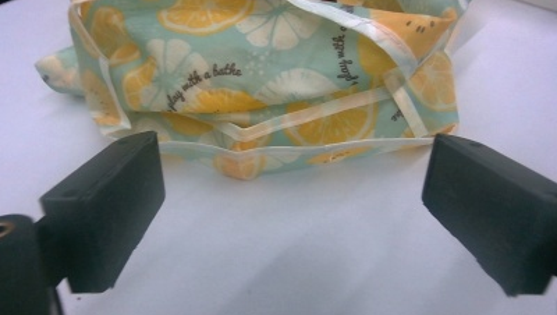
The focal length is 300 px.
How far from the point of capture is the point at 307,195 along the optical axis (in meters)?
0.150

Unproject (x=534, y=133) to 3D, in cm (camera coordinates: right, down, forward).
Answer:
(13.6, -1.3, 16.3)

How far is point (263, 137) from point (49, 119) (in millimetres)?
158

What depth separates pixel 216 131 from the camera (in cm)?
15.8

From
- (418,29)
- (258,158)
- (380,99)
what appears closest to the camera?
(418,29)

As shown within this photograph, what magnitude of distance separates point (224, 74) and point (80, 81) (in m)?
0.116

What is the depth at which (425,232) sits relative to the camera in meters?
0.134

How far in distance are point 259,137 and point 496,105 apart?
141 mm

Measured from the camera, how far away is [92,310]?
12.4cm

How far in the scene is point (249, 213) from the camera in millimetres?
146

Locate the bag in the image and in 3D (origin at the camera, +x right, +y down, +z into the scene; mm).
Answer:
[255,94], at (-11, -29, 139)

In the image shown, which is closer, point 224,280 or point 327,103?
point 224,280

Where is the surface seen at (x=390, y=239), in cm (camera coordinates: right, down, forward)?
(4.9, 3.6, 13.4)

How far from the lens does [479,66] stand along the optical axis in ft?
0.652

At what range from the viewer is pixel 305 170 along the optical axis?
159 mm

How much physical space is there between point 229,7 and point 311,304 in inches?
5.51

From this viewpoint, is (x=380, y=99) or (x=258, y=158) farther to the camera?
(x=380, y=99)

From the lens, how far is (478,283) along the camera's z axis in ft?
0.393
